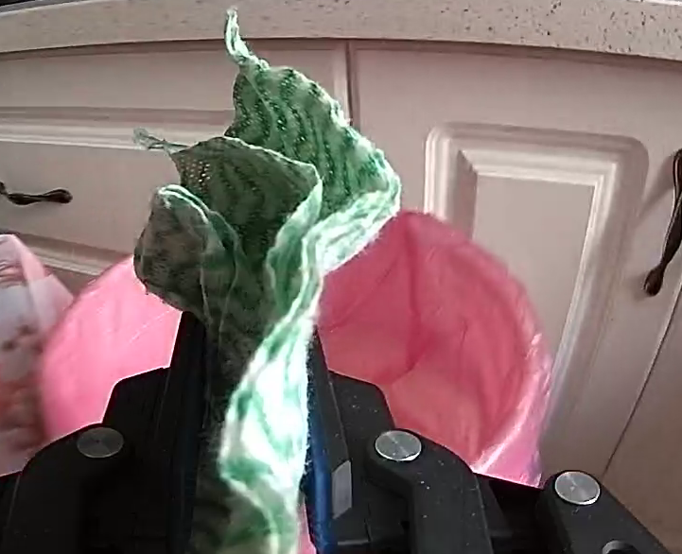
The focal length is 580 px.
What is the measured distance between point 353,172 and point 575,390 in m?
0.502

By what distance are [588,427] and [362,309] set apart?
32.8cm

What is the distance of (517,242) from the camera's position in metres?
0.461

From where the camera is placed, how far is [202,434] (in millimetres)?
90

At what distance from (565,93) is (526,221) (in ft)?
0.358

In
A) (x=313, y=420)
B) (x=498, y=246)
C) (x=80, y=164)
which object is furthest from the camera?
(x=80, y=164)

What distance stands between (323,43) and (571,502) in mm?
390

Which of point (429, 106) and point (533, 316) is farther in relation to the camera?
point (429, 106)

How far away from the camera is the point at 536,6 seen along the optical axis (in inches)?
12.85

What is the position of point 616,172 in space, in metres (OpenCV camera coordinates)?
(0.214, -0.071, 0.408)

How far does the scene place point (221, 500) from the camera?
82mm

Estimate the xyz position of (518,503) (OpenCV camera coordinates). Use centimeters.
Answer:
(2.7, 3.4, 8.0)

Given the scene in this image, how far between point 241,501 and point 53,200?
581mm

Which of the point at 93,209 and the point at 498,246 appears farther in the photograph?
the point at 93,209

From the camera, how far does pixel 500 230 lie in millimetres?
458

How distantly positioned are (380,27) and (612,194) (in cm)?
21.9

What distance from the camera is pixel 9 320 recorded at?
1.253 ft

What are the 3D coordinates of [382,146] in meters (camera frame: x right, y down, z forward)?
(0.033, -0.100, 0.444)

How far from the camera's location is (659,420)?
52.8 centimetres

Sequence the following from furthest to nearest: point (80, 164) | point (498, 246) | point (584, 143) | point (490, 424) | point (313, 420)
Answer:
1. point (80, 164)
2. point (498, 246)
3. point (584, 143)
4. point (490, 424)
5. point (313, 420)

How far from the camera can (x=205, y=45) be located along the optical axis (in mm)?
425

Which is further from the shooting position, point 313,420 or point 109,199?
point 109,199

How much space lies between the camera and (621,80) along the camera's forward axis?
36.0 cm
